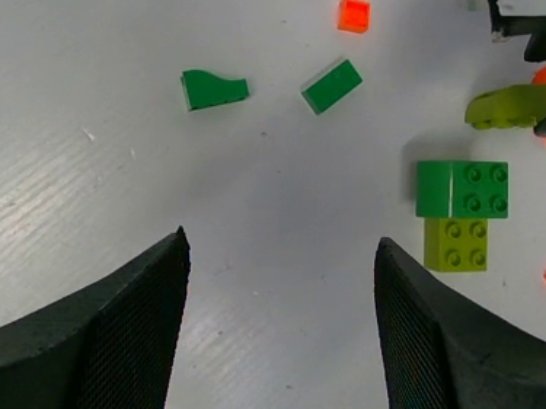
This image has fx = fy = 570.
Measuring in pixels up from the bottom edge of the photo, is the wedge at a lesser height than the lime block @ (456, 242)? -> no
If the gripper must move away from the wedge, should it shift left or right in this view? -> right
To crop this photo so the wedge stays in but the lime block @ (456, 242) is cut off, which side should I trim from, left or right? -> right
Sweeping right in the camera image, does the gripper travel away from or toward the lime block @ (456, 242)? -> toward
